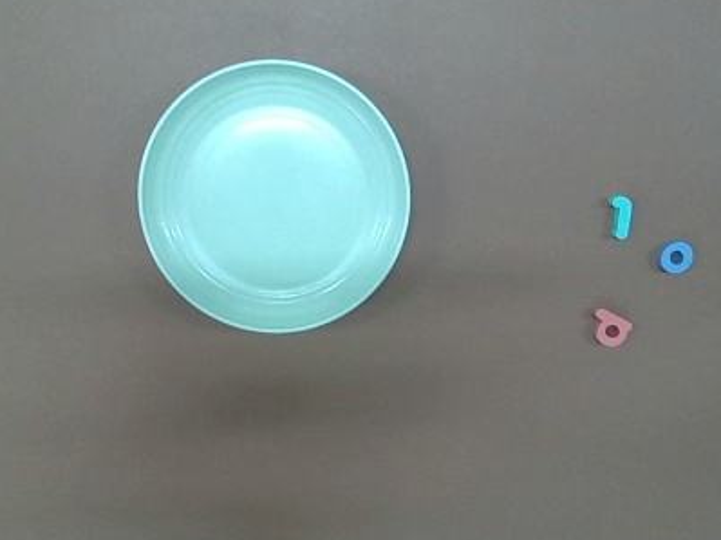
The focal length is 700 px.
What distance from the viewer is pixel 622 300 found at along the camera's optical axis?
56.8 centimetres

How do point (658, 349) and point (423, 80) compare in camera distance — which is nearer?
point (423, 80)

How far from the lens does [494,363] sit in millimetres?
571

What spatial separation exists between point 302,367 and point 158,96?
0.772ft

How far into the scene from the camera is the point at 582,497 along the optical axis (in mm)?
600

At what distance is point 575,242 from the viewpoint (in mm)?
556

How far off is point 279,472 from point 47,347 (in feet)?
0.704

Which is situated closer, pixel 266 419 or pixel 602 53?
pixel 602 53

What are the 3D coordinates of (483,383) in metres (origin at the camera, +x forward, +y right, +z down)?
(0.573, 0.099, 0.093)

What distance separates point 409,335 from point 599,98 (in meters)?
0.226

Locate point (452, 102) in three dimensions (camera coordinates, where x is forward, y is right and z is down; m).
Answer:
(0.528, 0.067, -0.123)

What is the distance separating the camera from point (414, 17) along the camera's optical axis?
20.23 inches

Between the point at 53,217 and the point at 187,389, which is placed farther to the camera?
the point at 187,389

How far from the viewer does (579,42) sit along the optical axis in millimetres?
526

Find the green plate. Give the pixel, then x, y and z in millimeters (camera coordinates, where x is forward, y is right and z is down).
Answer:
[277, 195], at (528, -63, -55)

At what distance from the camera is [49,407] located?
55.2cm

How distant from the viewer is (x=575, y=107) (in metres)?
0.535

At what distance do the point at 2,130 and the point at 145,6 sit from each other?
0.141 m
